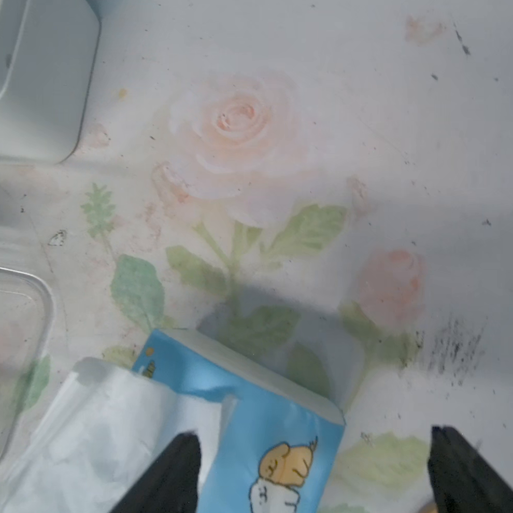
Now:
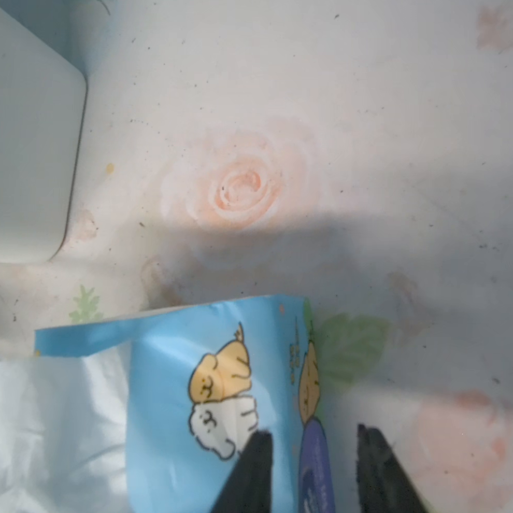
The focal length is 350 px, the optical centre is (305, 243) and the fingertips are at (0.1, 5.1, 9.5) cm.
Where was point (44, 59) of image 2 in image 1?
out of view
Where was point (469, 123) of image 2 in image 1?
[399, 86]
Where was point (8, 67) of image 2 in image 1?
out of view
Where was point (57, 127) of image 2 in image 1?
[78, 52]
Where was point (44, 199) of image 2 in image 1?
[66, 108]
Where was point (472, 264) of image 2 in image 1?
[400, 173]
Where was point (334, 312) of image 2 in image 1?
[309, 202]
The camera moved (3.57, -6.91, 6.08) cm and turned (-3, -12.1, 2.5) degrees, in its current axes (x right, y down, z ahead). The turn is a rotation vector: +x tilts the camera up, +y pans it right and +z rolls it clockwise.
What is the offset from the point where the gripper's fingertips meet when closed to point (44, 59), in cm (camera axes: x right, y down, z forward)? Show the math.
Same point in image 1: out of view, so can't triangulate
Depth by eye ~ 19.7 cm
Right of the camera ~ -14.8 cm
Down from the camera ~ -9.7 cm
Offset = (right, down, depth) - fingertips = (-14.8, -9.7, 19.7) - (0.1, 5.1, 9.5) = (-14.9, -14.8, 10.2) cm
Between the fingers? no
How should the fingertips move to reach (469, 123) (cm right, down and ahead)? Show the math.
Same point in image 1: (399, 86)
Lens distortion: small, but non-square pixels can throw off triangulation
Depth by eye ~ 16.6 cm
Right of the camera ~ 7.7 cm
Down from the camera ~ -5.4 cm
Offset = (right, down, depth) - fingertips = (7.7, -5.4, 16.6) - (0.1, 5.1, 9.5) = (7.6, -10.5, 7.1) cm
Between the fingers? no
